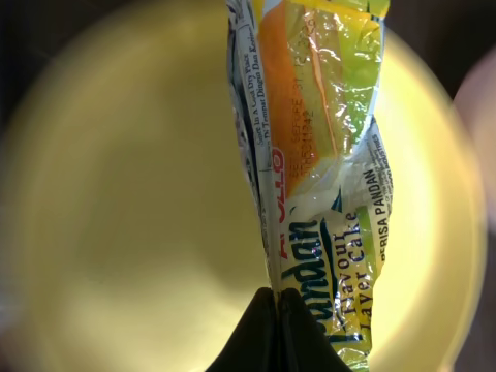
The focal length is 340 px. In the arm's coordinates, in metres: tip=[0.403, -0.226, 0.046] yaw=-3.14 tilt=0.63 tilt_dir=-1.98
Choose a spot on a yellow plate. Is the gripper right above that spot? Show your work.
Yellow plate: pixel (129, 253)
Going straight down, the gripper lands at: (238, 278)
Error right in the picture: about -0.044 m
Error up in the picture: about 0.011 m
Picture right, in the arm's axes = (cos(yaw), sin(yaw)) = (cos(-3.14), sin(-3.14)) = (-1.000, -0.002)
Picture up, in the arm's axes = (-sin(yaw), cos(yaw)) = (0.002, -1.000)
Move = error right * picture right + error up * picture up = -0.044 * (-1.000, -0.002) + 0.011 * (0.002, -1.000) = (0.044, -0.011) m
Goal = tip + move = (0.403, -0.226) + (0.044, -0.011) = (0.447, -0.237) m
Length of the move = sqrt(0.044^2 + (-0.011)^2) = 0.045 m
Lined up (within 0.02 m)? 0.045 >= 0.02, so no
